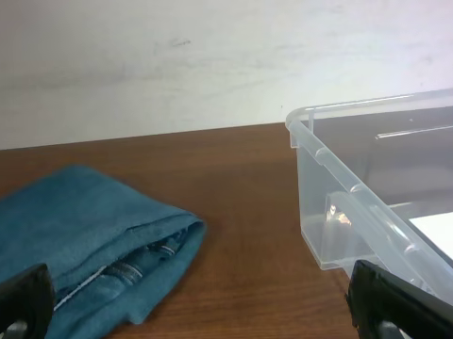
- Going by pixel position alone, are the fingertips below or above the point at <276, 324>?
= above
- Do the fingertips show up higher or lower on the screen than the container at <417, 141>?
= lower
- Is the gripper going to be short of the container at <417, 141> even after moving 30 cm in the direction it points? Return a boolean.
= false
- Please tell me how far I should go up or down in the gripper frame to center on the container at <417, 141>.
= down: 4.4 cm
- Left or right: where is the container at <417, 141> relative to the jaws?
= right
